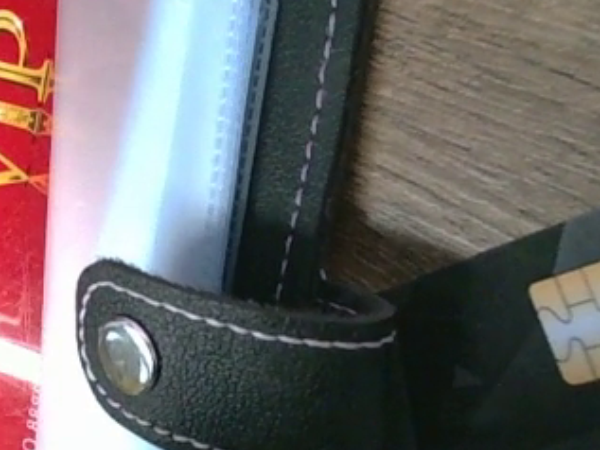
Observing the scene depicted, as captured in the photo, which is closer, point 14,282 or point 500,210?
point 500,210

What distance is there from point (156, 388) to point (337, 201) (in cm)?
3.2

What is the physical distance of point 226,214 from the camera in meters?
0.092

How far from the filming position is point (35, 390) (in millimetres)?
107

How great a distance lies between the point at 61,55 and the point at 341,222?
0.045 meters

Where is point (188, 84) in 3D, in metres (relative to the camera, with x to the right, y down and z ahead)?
(-0.014, -0.018, 0.094)

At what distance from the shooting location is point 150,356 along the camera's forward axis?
0.082m

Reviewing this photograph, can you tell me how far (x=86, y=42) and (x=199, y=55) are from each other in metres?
0.018

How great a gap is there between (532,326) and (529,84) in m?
0.025

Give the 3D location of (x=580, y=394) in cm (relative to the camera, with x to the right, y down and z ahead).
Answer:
(2.8, 1.7, 8.0)

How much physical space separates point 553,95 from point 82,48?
0.195ft

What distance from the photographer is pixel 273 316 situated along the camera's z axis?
0.252ft

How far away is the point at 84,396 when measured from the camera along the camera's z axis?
0.333 feet

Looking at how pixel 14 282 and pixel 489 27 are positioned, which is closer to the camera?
pixel 489 27

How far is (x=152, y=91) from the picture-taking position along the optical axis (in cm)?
9.6

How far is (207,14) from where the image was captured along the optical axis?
3.64 inches

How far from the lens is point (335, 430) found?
78 mm

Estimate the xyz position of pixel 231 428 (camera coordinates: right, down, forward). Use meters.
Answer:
(-0.008, 0.023, 0.081)

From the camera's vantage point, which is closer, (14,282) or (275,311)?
(275,311)

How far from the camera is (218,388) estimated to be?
80 mm
